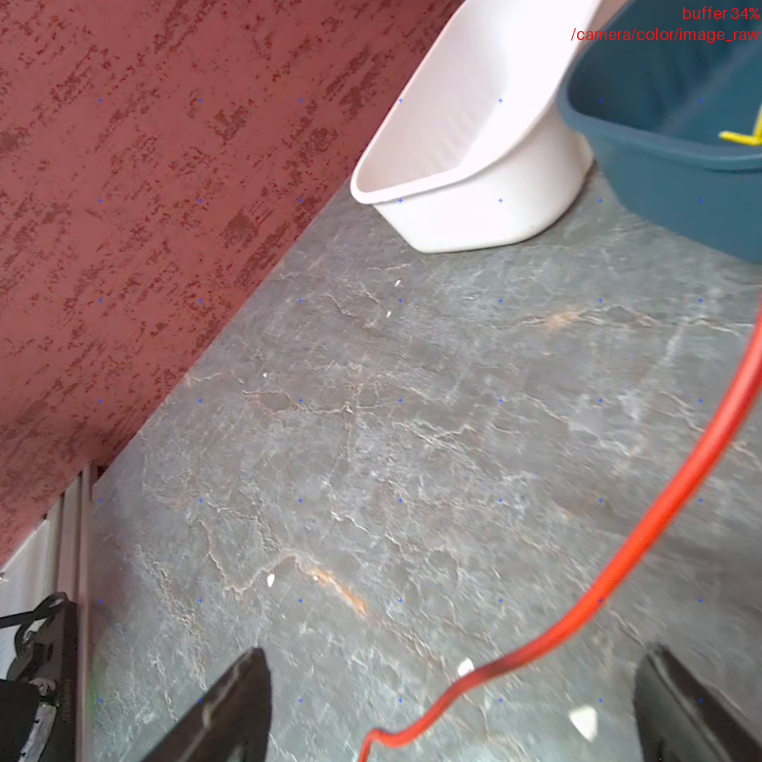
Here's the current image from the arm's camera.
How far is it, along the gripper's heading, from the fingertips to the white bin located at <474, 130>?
About 404 millimeters
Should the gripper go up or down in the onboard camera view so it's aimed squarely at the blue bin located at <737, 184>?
Up
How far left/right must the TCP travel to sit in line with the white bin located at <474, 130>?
Right: 30 millimeters
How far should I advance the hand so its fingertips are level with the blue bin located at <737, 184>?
About 115 millimeters
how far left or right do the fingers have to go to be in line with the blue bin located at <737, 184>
Right: 101 millimeters
